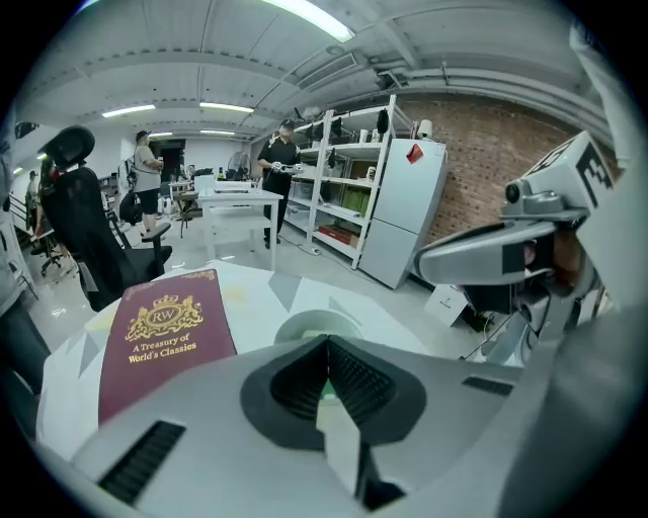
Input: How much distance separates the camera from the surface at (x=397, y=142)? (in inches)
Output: 45.2 inches
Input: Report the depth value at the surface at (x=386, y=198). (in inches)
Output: 55.3 inches
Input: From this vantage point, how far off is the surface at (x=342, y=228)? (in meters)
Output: 2.453 meters
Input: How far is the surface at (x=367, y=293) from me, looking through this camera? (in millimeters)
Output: 1501 millimeters
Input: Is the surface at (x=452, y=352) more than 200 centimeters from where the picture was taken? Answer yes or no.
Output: no
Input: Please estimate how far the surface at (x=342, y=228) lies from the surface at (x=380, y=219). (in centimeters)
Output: 98.9 centimeters
